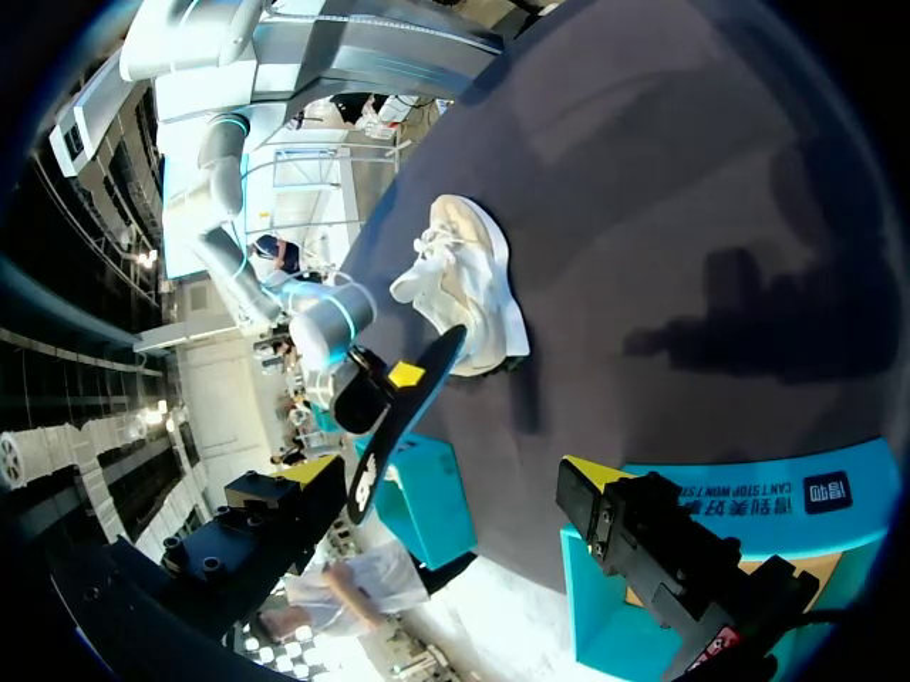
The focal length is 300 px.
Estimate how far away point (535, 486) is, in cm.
45.3
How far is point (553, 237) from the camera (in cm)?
34.8
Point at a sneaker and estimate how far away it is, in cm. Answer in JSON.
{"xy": [462, 277], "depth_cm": 37.8}
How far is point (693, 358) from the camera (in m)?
0.232
